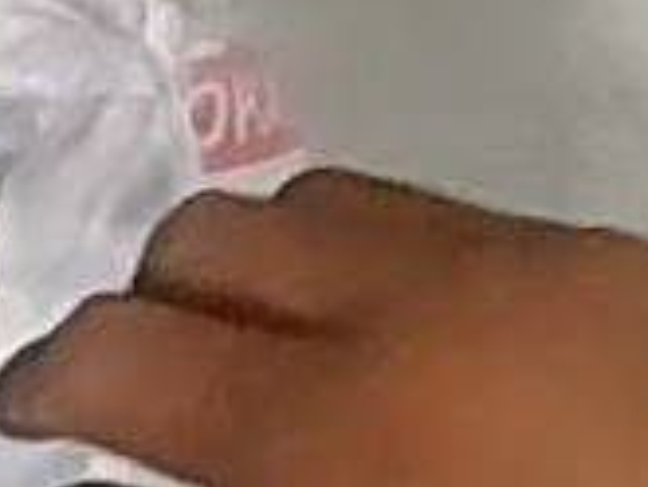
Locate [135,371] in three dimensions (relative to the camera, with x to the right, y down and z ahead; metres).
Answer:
(-0.025, 0.017, 0.297)

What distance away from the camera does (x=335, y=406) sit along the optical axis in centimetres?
28.1

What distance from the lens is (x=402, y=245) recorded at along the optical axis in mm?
295

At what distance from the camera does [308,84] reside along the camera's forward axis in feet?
3.043

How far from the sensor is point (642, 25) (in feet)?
3.119

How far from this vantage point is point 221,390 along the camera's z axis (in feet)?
0.947

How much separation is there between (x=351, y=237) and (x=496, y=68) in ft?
2.100

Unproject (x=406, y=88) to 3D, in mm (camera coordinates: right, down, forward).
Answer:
(34, -65, 929)

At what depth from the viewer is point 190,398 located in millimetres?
291

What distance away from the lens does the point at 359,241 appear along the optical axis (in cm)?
30.0

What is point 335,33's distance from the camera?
93.7 centimetres

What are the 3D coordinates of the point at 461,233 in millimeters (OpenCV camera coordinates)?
(18, -1, 299)

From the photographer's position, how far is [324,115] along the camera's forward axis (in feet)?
3.026
